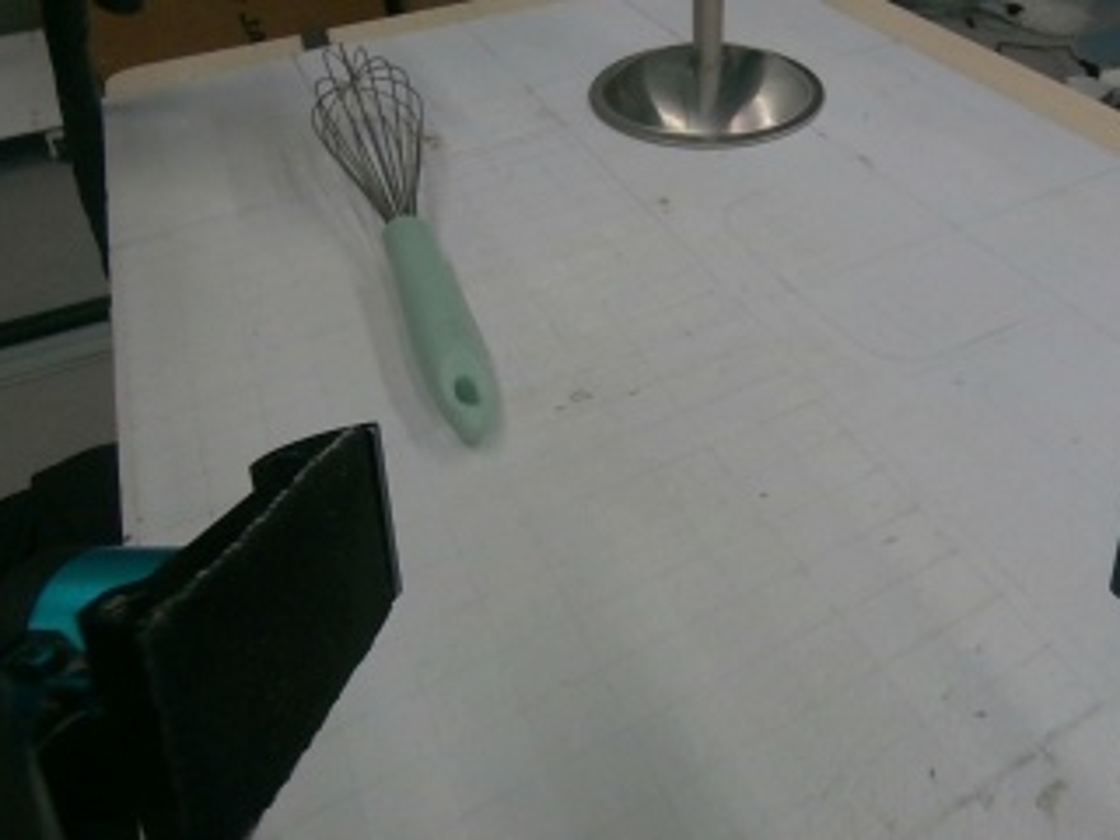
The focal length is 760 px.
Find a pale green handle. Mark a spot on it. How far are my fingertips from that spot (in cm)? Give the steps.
Where the fingertips would meet: pixel (731, 463), depth ≈ 11.2 cm
Pale green handle: pixel (446, 344), depth ≈ 28.6 cm
Ahead = object depth - fingertip depth = 28.6 - 11.2 = 17.4 cm
Right of the fingertips ≈ -9.3 cm
Down from the fingertips ≈ -3.4 cm
Total distance = √(ahead² + right² + down²) = √(17.4² + (-9.3)² + (-3.4)²) = 20.0 cm
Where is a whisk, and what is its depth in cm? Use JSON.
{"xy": [369, 110], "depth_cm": 47.4}
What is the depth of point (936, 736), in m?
0.20
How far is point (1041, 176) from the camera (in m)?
0.41
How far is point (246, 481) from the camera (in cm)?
27.1
